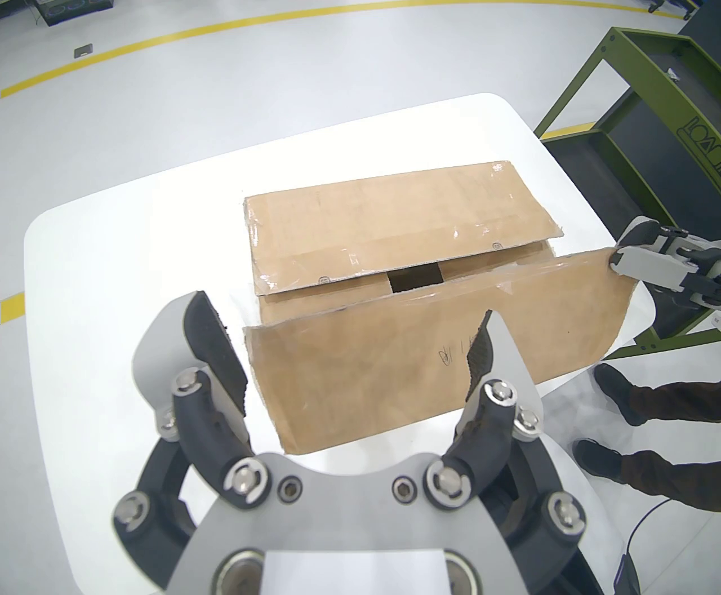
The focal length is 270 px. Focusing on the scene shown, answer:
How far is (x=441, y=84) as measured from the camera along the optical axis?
62.22 inches

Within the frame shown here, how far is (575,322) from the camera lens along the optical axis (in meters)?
0.212

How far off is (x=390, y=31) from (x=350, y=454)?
8.053 ft

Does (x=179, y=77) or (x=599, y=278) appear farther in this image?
(x=179, y=77)

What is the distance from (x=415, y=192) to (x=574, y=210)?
0.450 metres

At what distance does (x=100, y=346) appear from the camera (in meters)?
0.361

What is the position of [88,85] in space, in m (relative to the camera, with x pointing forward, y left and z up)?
(1.304, 1.438, 1.174)

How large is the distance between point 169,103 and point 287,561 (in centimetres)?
189.2

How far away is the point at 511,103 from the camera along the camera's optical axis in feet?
5.251

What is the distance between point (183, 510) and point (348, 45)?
2265 mm

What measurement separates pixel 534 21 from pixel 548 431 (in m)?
3.188

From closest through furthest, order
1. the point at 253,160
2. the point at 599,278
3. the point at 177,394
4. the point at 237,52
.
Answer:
the point at 177,394, the point at 599,278, the point at 253,160, the point at 237,52

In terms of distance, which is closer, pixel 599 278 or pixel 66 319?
pixel 599 278

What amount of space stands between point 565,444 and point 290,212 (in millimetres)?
1284

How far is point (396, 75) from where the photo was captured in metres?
1.560

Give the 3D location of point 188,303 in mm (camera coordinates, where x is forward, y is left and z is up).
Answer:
(91, 56, -1)

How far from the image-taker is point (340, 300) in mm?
238

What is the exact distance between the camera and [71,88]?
1.289 meters

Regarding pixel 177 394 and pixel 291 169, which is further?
pixel 291 169

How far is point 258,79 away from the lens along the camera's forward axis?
1.426m

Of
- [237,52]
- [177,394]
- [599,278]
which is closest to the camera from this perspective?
[177,394]

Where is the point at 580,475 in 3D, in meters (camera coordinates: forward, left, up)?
(0.621, -0.572, -0.436)

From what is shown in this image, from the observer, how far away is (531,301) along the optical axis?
197mm
